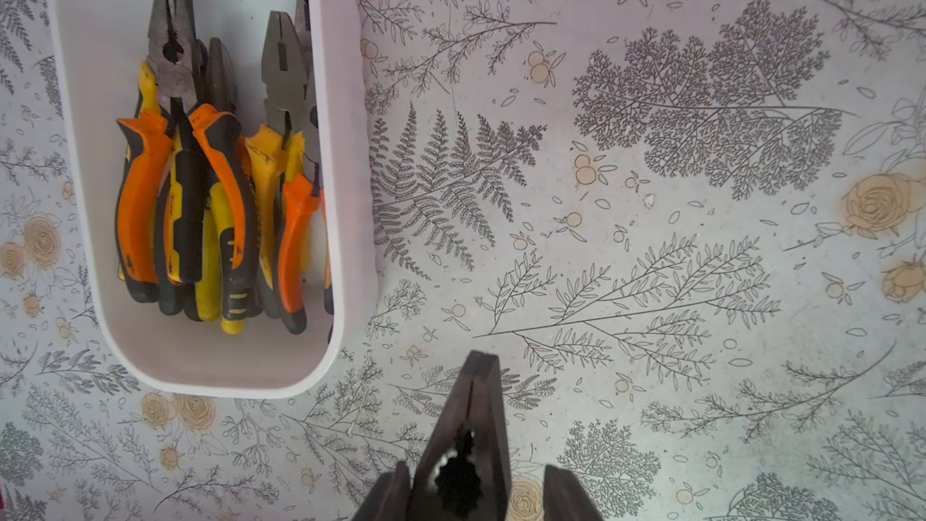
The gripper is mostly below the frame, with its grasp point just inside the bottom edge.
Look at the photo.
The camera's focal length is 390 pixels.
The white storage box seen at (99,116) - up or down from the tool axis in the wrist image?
The gripper should go up.
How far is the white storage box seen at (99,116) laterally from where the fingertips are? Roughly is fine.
Best guess: 9 inches to the left.
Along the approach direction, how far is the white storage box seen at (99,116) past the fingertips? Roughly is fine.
Close to 7 inches.
